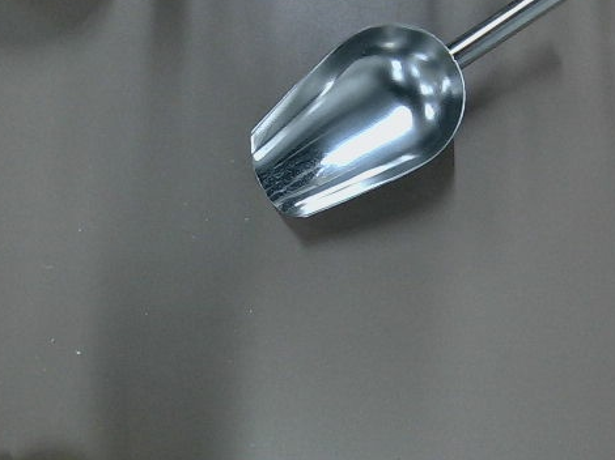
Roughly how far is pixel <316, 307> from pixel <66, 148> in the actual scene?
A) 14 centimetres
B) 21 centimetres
B
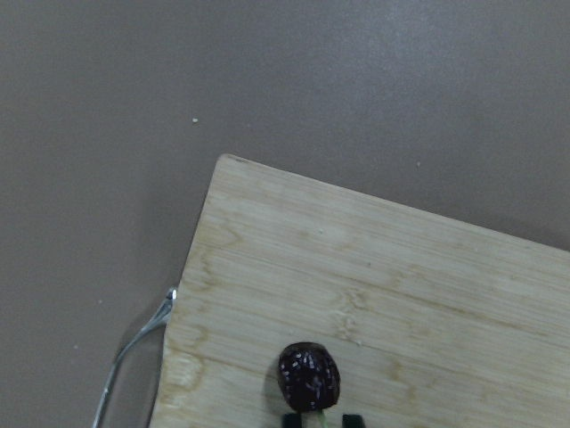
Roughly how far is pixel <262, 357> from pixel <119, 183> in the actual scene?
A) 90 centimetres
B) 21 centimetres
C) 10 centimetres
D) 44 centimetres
C
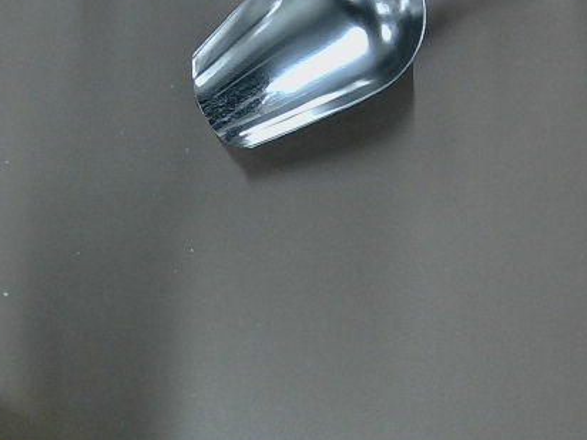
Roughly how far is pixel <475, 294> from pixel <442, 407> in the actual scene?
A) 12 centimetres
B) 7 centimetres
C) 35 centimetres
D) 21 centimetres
B
